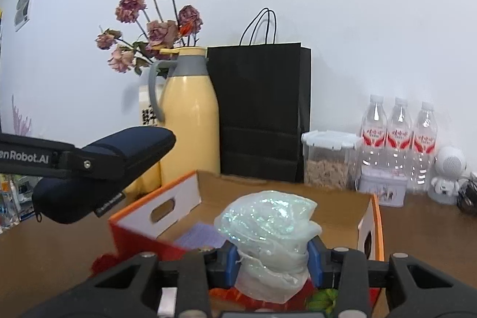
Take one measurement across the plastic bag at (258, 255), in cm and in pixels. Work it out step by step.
Physical size ≈ 5.8 cm
Opposite edges: (247, 295), (278, 191)
Size in the image = √((278 - 247)² + (295 - 191)²) = 109 px
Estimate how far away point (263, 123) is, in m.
0.62
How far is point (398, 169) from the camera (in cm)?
58.8
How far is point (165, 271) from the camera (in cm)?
8.8
